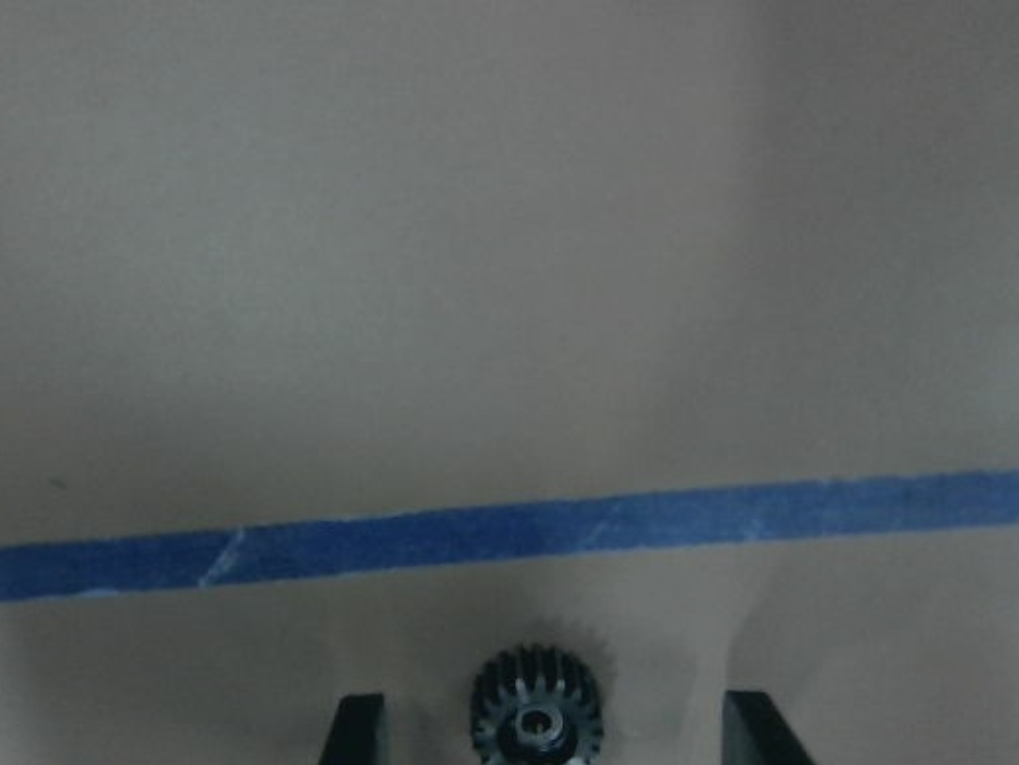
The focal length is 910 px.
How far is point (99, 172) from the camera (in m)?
0.134
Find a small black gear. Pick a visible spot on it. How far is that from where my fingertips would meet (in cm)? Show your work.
Where the fingertips would meet: at (552, 739), depth ~ 16.0 cm
Small black gear: at (536, 695), depth ~ 15.4 cm
Forward = object depth - fingertip depth = 15.4 - 16.0 = -0.6 cm
Right of the fingertips ~ -0.3 cm
Down from the fingertips ~ -1.0 cm
Distance = sqrt(forward**2 + right**2 + down**2) = sqrt((-0.6)**2 + (-0.3)**2 + (-1.0)**2) = 1.2 cm
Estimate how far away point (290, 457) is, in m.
0.146
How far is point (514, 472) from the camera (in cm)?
14.7
